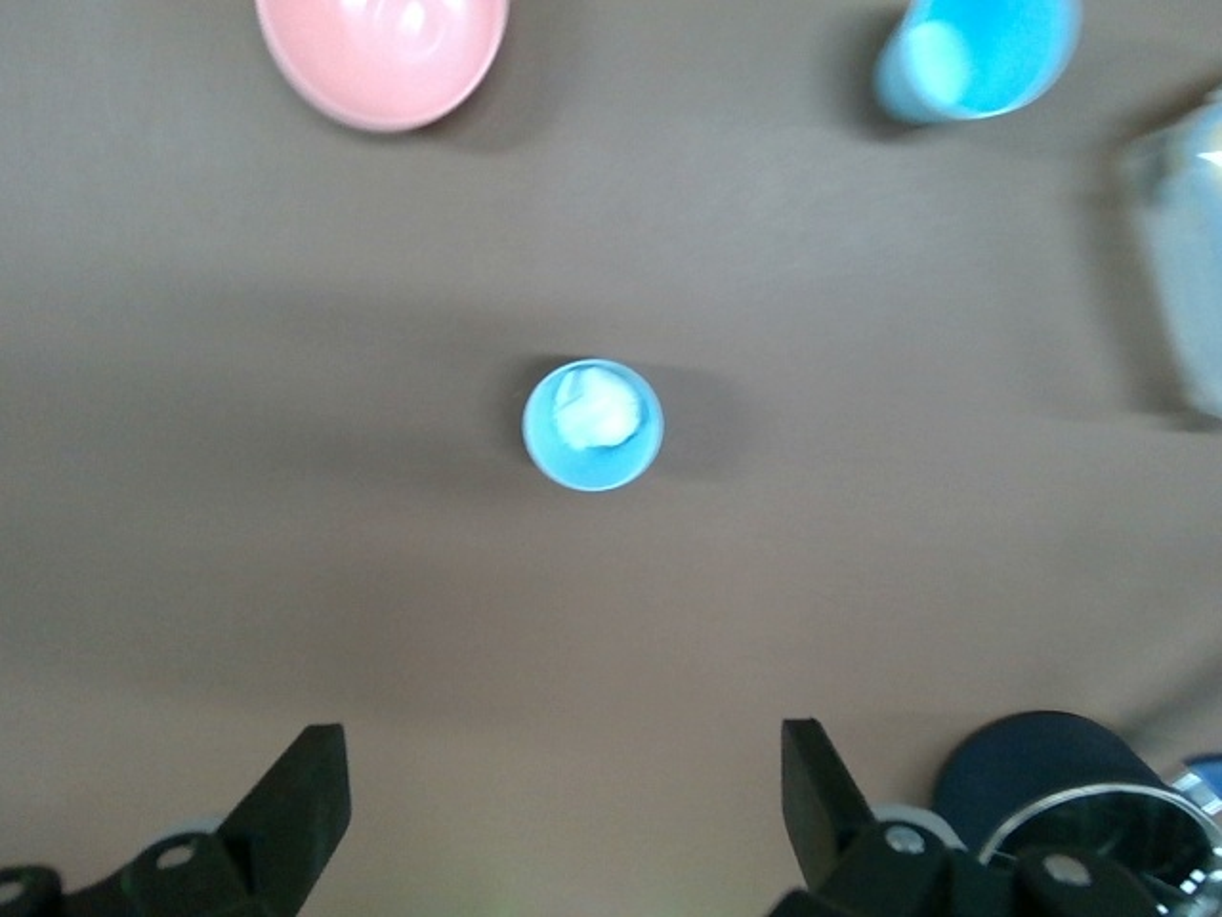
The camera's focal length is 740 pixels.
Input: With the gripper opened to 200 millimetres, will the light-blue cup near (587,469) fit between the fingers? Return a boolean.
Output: true
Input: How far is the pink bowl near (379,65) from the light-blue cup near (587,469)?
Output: 275 millimetres
